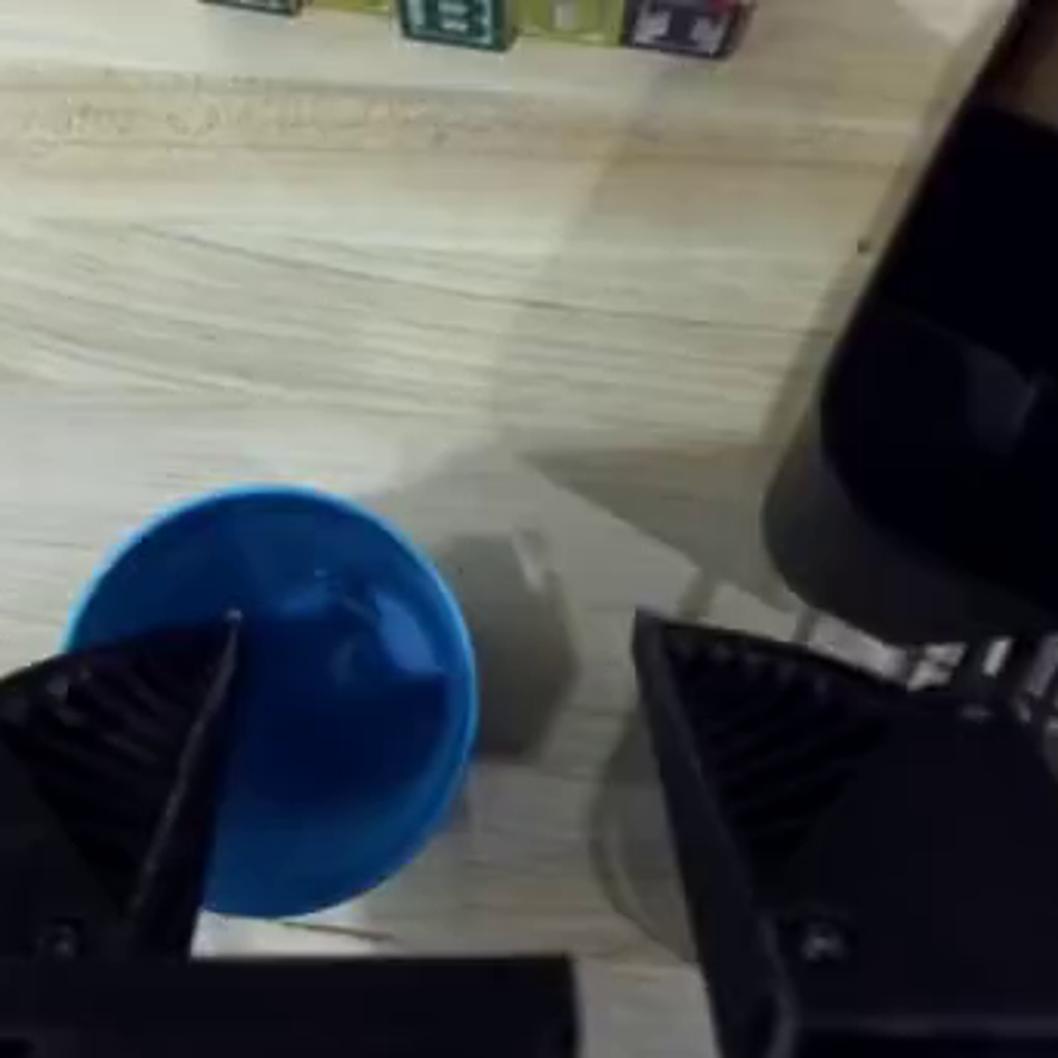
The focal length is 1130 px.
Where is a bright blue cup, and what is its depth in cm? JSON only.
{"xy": [272, 553], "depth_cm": 23.4}
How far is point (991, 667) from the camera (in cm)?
28.8
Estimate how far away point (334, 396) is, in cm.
31.1
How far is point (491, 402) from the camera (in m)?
0.307
